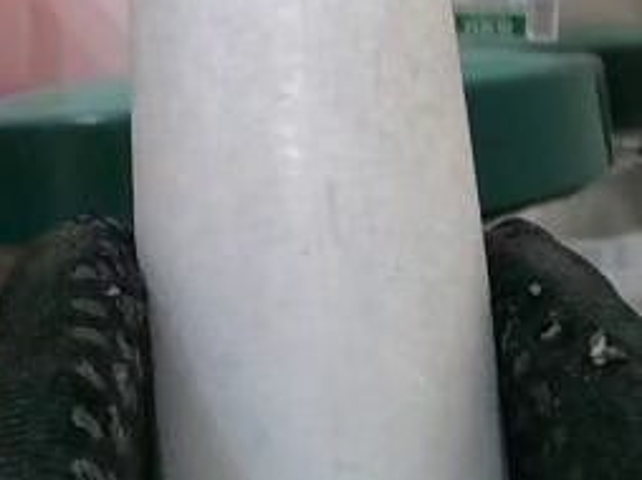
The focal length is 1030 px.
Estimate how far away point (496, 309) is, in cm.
8.4
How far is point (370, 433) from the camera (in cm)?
7.4
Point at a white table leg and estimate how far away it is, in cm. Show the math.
Position in the image: (307, 114)
Edge pixels: (138, 227), (476, 205)
Span in pixels = sqrt((476 - 138)^2 + (227 - 205)^2) = 339 px
True span: about 2.8 cm
Distance = focal length * true span / span in pixels = 1030 * 2.8 / 339 = 8.5 cm
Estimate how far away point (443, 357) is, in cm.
7.8
